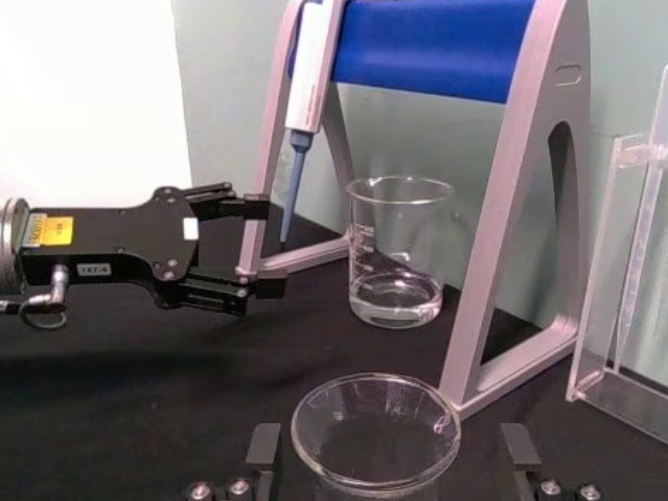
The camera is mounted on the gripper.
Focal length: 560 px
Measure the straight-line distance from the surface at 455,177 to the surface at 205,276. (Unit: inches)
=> 11.7 in.
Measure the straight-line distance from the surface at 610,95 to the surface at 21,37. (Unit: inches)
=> 34.4 in.
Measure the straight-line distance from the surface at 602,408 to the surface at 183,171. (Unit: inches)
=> 35.6 in.
